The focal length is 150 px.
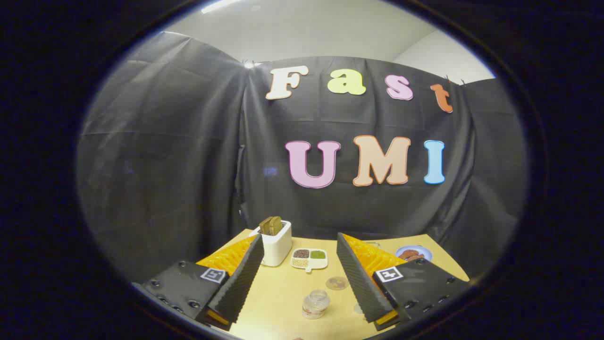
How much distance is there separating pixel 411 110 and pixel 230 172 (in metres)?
1.249

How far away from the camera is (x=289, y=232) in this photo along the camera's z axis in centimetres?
62.2

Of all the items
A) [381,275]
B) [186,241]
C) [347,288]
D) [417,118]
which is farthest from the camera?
[417,118]

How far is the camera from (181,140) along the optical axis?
1.905 feet

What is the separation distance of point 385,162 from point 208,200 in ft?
3.391

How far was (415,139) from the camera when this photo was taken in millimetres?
747

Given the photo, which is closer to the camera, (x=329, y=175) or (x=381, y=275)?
(x=381, y=275)

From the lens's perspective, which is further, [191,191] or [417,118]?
[417,118]

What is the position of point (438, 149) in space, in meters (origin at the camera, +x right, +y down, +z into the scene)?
(0.853, -0.196, 0.716)

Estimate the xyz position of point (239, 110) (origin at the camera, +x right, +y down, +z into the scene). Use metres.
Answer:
(-0.462, -0.518, 0.896)

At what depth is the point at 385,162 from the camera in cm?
79.0

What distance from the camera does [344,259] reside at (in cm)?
11.2

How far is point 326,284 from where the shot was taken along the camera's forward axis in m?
0.405

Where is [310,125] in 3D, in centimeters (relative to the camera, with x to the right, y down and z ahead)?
(2.1, -34.0, 85.6)

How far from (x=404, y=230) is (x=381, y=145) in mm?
623

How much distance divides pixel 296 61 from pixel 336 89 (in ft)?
1.483

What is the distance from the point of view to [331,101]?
82.1cm

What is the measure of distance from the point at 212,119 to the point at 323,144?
2.252 ft

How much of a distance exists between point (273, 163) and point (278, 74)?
74.3 cm

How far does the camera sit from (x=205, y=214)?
0.720 meters

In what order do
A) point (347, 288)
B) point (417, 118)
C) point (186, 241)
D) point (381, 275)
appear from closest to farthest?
point (381, 275)
point (347, 288)
point (186, 241)
point (417, 118)

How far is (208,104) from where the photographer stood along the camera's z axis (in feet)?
2.238
